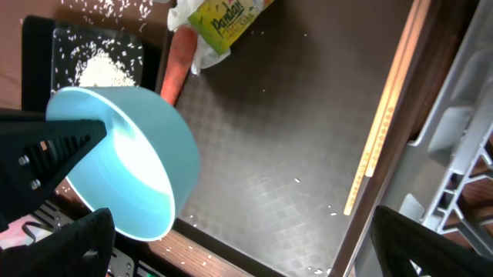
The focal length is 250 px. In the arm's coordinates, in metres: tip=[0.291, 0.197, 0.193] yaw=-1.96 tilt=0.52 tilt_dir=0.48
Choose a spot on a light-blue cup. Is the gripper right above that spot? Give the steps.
Light-blue cup: pixel (134, 177)
Going straight down, the gripper lands at: (316, 152)
Gap right in the picture ≈ -0.152 m
Gap up in the picture ≈ -0.019 m
Picture right, in the arm's axes = (cos(yaw), sin(yaw)) = (cos(-1.96), sin(-1.96)) = (-0.379, -0.925)
Picture up, in the arm's axes = (-sin(yaw), cos(yaw)) = (0.925, -0.379)
Move = gap right * picture right + gap up * picture up = -0.152 * (-0.379, -0.925) + (-0.019) * (0.925, -0.379) = (0.040, 0.148) m
New position = tip + move = (0.291, 0.197) + (0.040, 0.148) = (0.331, 0.345) m
Length of the move = sqrt(0.040^2 + 0.148^2) = 0.153 m
Lined up (within 0.02 m)? 0.153 >= 0.02, so no
